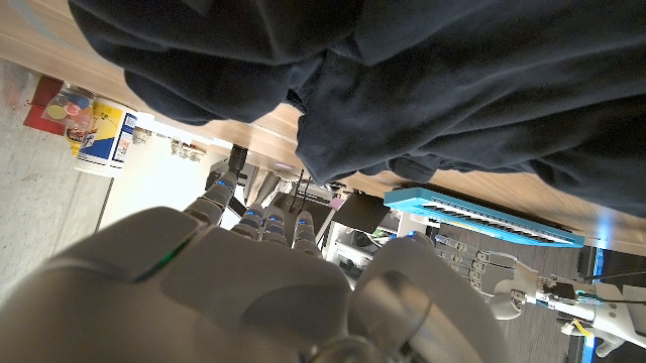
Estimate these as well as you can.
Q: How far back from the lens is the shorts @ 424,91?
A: 4.6 inches
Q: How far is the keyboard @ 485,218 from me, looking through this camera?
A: 18.8 inches
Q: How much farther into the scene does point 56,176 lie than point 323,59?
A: 30.0 inches
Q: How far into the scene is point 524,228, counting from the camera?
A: 18.9 inches
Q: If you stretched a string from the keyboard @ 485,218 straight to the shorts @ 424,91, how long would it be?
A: 18.9 inches
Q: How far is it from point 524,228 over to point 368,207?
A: 24.4 inches
